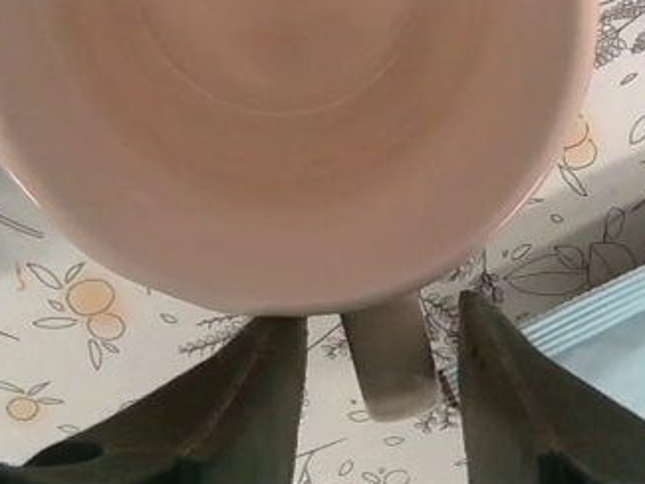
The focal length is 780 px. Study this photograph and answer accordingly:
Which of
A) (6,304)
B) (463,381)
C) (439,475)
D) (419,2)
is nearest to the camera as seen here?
(463,381)

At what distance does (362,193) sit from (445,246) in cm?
2.2

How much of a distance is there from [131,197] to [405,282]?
45mm

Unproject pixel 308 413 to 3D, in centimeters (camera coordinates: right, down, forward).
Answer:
(-0.4, 5.2, 24.2)

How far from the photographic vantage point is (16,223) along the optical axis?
0.683ft

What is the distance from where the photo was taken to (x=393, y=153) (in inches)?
5.60

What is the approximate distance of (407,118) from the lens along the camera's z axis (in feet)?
0.488

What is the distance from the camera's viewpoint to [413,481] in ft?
0.844

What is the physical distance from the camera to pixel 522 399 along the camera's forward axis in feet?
0.297

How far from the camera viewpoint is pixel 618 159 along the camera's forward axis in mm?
213

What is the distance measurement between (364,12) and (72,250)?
10.3 cm

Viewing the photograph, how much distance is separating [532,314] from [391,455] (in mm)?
65

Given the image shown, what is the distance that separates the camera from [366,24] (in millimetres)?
165

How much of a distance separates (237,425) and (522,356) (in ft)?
0.138

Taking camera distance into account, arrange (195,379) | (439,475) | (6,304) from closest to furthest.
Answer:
(195,379) < (6,304) < (439,475)

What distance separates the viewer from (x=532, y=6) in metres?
0.117

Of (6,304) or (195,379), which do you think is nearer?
(195,379)

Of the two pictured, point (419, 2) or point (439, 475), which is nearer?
point (419, 2)

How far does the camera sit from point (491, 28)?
5.20 inches

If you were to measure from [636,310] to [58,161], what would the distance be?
0.143 m

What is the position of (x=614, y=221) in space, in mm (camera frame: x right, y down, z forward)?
(85, -6, 221)

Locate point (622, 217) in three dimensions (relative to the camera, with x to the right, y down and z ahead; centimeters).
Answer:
(8.7, -0.7, 22.1)

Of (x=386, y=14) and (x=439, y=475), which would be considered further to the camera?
(x=439, y=475)
